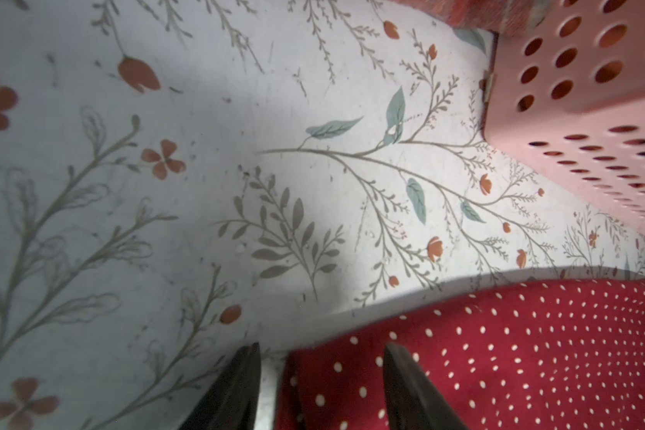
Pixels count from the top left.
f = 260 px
Tell me how the hand must move, in its own frame, to be at the pink basket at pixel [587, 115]. Reply in plain English.
11.2cm to the right, 7.3cm up and 5.1cm forward to reach the pink basket.
